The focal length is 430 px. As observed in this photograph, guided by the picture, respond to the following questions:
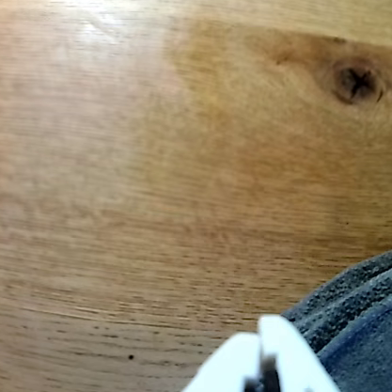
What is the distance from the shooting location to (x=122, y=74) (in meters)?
0.143

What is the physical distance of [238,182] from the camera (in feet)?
0.448

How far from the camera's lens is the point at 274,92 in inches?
5.66

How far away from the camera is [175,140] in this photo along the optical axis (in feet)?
0.455

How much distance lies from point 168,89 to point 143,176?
3.2cm

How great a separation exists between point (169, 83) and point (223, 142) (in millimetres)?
28

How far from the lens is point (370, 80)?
147mm

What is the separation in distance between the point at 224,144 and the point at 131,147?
30 millimetres

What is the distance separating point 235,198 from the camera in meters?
0.135

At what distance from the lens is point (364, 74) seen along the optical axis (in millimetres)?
148

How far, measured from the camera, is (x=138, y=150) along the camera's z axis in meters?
0.138

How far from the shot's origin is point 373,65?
0.148 meters

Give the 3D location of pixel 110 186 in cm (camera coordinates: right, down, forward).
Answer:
(-2.7, -0.3, 13.5)

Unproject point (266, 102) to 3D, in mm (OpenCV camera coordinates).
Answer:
(24, -32, 143)

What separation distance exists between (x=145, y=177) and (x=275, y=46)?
0.067 m

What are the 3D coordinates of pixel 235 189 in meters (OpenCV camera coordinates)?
(0.012, -0.002, 0.136)

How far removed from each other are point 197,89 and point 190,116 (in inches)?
0.41
